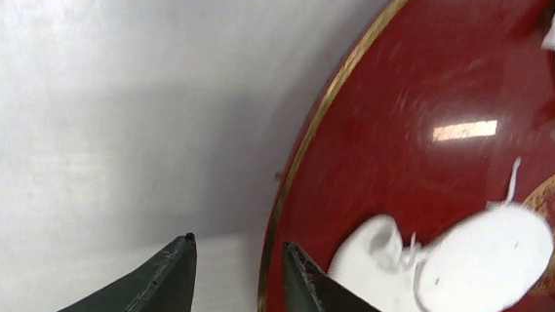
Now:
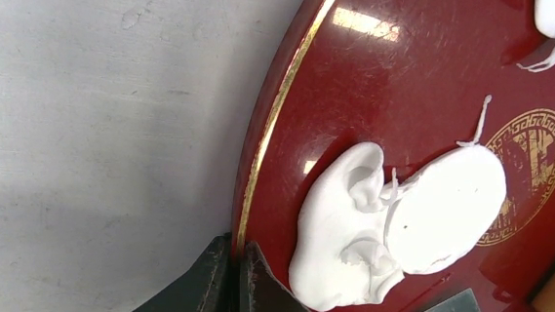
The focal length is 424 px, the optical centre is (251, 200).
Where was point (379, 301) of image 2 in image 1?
out of view
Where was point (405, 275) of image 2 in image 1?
out of view
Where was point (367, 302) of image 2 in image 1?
out of view
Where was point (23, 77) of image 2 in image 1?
[89, 266]
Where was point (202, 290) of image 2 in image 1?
on the gripper
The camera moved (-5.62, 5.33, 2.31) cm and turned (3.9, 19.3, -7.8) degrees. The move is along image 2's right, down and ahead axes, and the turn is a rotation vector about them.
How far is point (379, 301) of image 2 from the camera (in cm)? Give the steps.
In image 1: out of view, so can't triangulate
Estimated depth ≈ 19.0 cm
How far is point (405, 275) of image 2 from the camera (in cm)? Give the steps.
In image 1: out of view, so can't triangulate
Estimated depth ≈ 19.4 cm
